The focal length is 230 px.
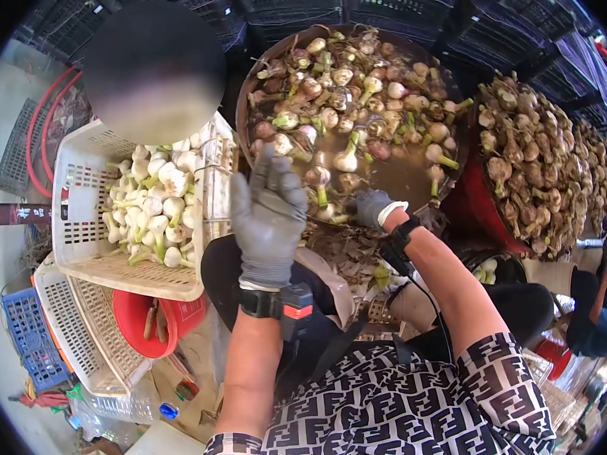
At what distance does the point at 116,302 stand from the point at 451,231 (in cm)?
125.7

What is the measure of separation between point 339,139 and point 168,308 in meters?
0.61

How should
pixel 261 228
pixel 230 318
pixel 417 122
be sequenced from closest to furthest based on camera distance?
1. pixel 261 228
2. pixel 230 318
3. pixel 417 122

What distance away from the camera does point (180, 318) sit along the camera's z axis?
542 mm

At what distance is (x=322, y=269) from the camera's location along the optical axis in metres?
0.58

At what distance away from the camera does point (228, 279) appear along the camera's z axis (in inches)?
10.89

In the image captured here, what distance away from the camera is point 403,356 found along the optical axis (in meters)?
0.30

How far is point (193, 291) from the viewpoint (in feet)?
1.08

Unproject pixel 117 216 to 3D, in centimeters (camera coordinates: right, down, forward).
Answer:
(-54.1, -3.3, 51.9)

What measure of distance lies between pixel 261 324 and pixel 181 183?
316 mm

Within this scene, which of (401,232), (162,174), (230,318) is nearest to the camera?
(230,318)

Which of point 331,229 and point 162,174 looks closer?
point 162,174

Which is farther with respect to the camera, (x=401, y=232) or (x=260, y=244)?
(x=401, y=232)

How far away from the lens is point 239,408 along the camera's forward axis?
8.40 inches

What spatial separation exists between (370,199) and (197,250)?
1.056ft

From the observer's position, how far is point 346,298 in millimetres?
534

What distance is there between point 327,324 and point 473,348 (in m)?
0.27

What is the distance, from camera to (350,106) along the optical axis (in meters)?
0.49

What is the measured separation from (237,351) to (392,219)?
0.31 metres

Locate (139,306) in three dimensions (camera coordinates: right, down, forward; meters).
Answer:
(-0.530, 0.253, 0.585)

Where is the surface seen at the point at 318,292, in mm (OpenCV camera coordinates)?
(27, 116, 407)

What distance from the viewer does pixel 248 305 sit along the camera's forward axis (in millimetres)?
261

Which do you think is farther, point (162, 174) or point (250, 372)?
point (162, 174)
